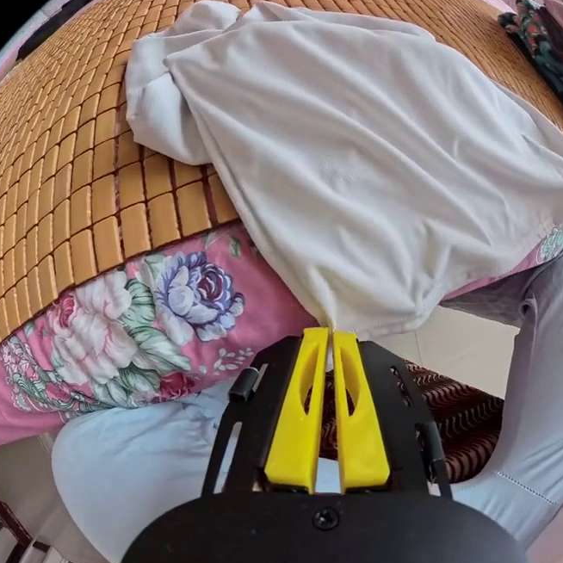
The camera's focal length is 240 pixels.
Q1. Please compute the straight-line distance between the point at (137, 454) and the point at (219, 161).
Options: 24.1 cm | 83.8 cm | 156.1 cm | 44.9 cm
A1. 24.1 cm

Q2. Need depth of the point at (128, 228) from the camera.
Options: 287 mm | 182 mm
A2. 182 mm

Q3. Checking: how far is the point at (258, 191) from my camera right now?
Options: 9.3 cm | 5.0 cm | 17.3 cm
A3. 17.3 cm

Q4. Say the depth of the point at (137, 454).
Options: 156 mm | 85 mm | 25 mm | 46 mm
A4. 156 mm

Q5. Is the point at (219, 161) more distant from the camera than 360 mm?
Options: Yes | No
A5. No

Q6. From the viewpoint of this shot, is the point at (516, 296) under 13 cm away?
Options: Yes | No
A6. No

